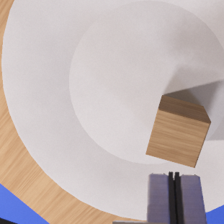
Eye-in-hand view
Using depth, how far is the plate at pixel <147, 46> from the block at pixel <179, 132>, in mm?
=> 75 mm
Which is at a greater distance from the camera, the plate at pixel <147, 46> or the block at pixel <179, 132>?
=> the plate
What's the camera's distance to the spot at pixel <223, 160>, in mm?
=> 189 mm
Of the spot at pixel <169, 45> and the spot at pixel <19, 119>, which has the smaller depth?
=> the spot at pixel <169, 45>
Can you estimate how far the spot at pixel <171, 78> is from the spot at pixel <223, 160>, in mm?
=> 79 mm
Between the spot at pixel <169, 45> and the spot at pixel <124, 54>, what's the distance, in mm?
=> 35 mm
